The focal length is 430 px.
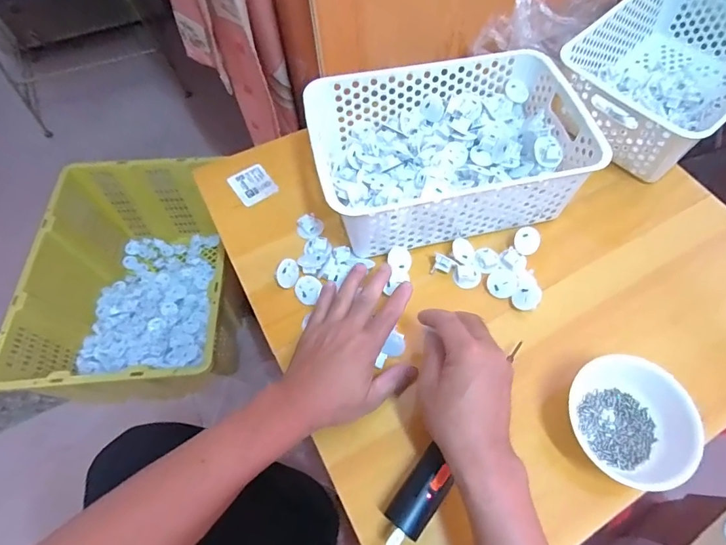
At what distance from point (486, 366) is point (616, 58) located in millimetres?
596

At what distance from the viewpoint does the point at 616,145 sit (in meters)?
0.54

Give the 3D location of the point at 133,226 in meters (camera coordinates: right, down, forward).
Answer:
(-0.564, -0.114, 1.126)

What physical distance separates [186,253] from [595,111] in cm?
96.6

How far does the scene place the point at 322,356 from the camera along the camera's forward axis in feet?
1.35

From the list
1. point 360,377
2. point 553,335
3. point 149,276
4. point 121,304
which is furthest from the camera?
point 149,276

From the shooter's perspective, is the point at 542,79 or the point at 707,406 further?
the point at 542,79

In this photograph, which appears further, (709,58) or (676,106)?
(709,58)

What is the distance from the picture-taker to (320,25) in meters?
0.55

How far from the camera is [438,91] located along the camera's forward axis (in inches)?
21.66

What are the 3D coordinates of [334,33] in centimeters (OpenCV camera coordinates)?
(-3.5, -31.0, 56.7)

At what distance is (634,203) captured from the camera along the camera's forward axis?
0.55m

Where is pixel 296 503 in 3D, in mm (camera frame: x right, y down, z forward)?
(-98, 349, 667)

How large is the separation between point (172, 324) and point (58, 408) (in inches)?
12.56

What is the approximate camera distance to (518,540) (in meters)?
0.30

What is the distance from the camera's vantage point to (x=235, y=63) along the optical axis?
71.6 centimetres

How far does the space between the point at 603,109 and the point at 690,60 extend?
227 millimetres

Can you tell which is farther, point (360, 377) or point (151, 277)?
point (151, 277)

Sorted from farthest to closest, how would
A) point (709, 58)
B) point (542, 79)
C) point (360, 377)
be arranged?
point (709, 58) > point (542, 79) > point (360, 377)

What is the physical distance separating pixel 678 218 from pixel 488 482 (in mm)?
448

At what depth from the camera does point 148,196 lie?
1073 millimetres

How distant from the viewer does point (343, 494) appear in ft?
1.32

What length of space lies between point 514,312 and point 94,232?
3.183ft
